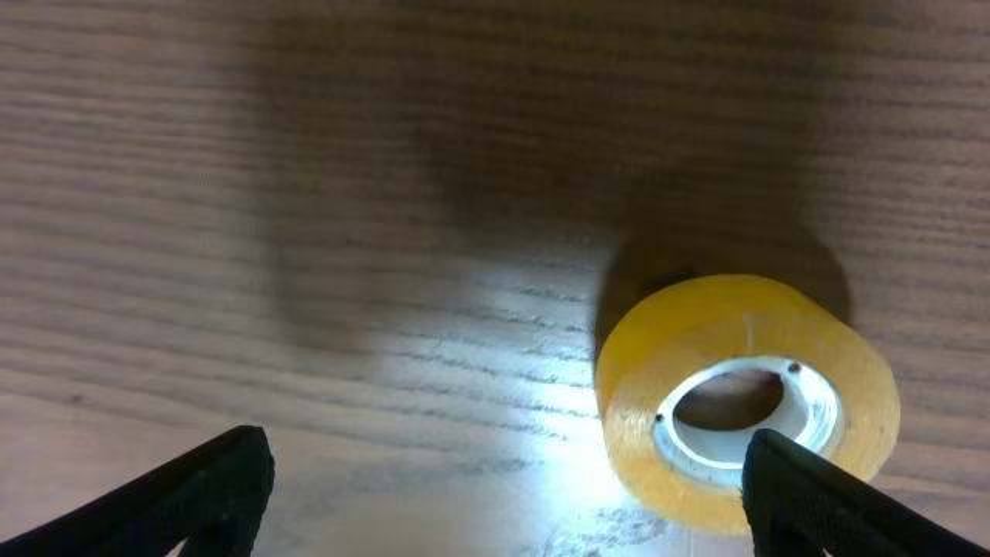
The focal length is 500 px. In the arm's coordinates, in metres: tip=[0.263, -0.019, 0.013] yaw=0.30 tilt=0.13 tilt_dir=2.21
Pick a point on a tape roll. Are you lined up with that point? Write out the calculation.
Tape roll: at (747, 398)
Spot straight below the gripper: (500, 386)
Gap right in the image ≈ 0.058 m
Gap up in the image ≈ -0.001 m
Image right, in the arm's axes = (cos(yaw), sin(yaw)) = (cos(0.30), sin(0.30)) = (0.955, 0.296)
Image up, in the arm's axes = (-sin(yaw), cos(yaw)) = (-0.296, 0.955)
Move = gap right × image right + gap up × image up = 0.058 × (0.955, 0.296) + (-0.001) × (-0.296, 0.955) = (0.056, 0.016) m
Target = tip + move = (0.263, -0.019) + (0.056, 0.016) = (0.319, -0.003) m
Distance to move = √(0.056² + 0.016²) = 0.058 m
Lined up (within 0.02 m)? 0.058 ≥ 0.02, so no
